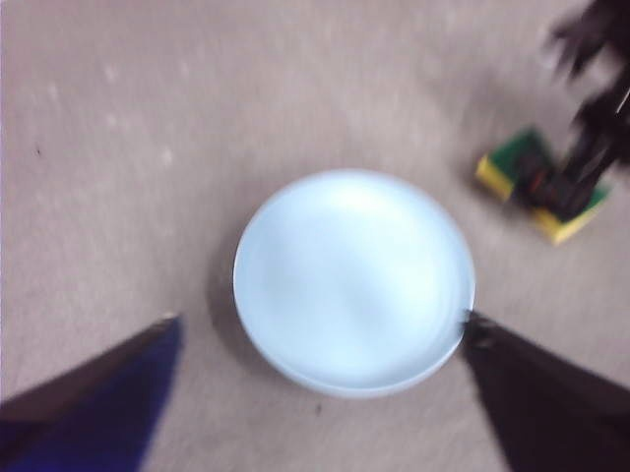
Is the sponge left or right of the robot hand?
right
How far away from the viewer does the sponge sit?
16.6 inches
